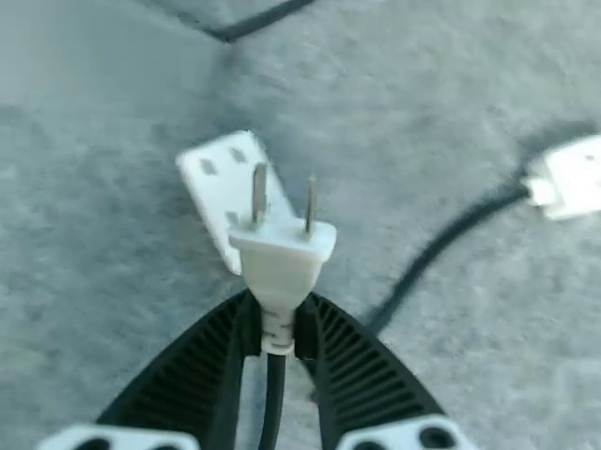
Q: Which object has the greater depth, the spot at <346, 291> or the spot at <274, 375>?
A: The spot at <346, 291>
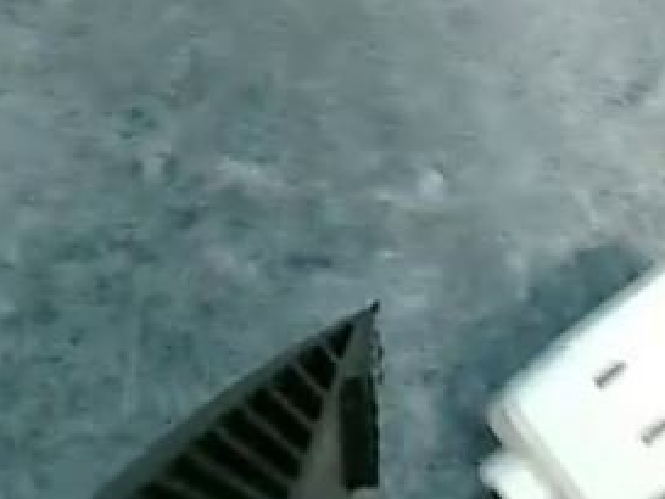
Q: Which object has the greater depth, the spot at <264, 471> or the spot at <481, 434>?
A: The spot at <481, 434>
